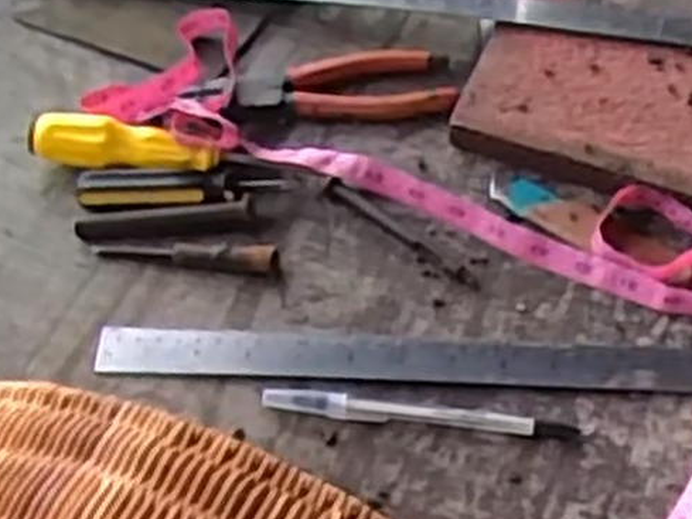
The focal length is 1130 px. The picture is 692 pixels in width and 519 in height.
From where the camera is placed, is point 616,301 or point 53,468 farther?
point 616,301

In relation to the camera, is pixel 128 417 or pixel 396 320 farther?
pixel 396 320

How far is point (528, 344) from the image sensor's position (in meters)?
0.58

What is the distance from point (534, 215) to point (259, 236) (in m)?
0.15

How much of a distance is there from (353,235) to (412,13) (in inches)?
6.65

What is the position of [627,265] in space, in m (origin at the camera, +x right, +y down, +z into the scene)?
(0.148, 0.003, 0.591)

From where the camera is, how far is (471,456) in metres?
0.55

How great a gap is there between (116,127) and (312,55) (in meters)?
0.15

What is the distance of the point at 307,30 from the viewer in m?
0.72

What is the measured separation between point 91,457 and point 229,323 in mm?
136

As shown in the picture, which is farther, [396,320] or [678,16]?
[678,16]

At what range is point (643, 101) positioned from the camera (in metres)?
0.66

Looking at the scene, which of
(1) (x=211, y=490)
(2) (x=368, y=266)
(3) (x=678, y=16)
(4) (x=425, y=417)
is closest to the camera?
(1) (x=211, y=490)

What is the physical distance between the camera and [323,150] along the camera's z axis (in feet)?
2.09

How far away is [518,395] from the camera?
562mm

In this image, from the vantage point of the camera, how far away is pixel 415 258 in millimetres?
614

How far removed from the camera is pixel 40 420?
493mm

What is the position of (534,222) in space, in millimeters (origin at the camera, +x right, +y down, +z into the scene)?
(105, -20, 626)

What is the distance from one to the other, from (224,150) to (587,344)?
0.22 meters

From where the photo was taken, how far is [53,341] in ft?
1.93

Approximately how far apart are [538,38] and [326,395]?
271 mm

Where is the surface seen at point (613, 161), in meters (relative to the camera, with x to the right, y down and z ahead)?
(0.150, -0.055, 0.628)

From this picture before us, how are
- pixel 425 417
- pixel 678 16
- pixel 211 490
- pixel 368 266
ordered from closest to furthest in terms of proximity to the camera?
pixel 211 490 → pixel 425 417 → pixel 368 266 → pixel 678 16
